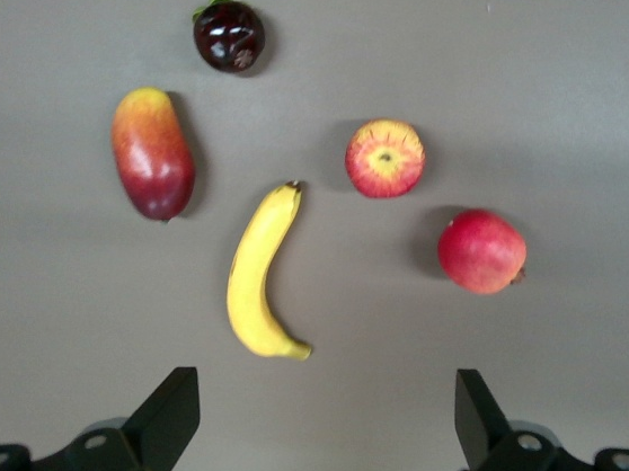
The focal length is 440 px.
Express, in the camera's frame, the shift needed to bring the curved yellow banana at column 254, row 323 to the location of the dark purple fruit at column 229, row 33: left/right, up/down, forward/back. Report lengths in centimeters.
Left 0.3 centimetres, then up 25.8 centimetres, then back 7.7 centimetres
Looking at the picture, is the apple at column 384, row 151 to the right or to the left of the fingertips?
Right
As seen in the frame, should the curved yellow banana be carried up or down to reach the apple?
Up
